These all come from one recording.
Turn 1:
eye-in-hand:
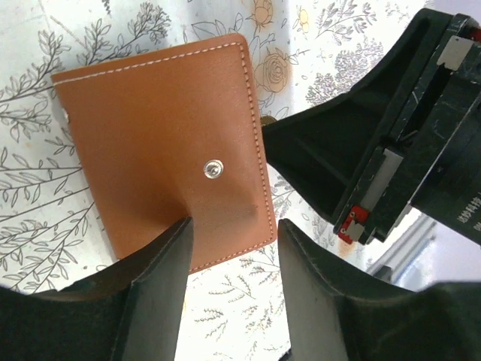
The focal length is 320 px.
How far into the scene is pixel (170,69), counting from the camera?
12.5cm.
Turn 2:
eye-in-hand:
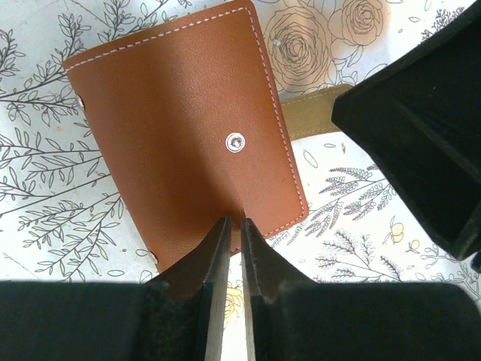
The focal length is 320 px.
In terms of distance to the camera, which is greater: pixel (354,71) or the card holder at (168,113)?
Pixel (354,71).
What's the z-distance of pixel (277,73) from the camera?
16.1cm.
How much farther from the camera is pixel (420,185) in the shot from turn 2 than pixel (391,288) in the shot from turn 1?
3.3cm.
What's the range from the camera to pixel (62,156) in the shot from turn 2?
13.8cm.
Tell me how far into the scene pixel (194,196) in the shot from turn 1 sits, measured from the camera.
14.8cm.
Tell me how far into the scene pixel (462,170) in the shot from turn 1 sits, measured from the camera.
12.2cm.
